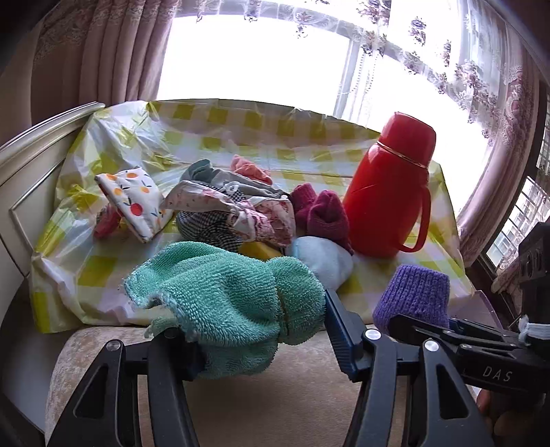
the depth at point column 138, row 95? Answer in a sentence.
Measured from the camera, point column 138, row 95 is 42.3 centimeters away.

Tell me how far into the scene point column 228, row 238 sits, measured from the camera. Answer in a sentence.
Point column 228, row 238 appears at a camera distance of 24.6 centimeters.

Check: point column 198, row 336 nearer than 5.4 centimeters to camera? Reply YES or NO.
NO

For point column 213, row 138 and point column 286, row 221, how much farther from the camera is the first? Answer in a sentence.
Seen from the camera, point column 213, row 138 lies further off than point column 286, row 221 by about 27.8 centimeters.

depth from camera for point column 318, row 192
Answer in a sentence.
In camera coordinates, point column 318, row 192 has a depth of 47.9 centimeters.

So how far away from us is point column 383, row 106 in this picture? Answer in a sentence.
The image puts point column 383, row 106 at a depth of 63.4 centimeters.

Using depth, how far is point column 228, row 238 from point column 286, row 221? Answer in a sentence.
Between point column 228, row 238 and point column 286, row 221, the distance is 7.9 centimeters.

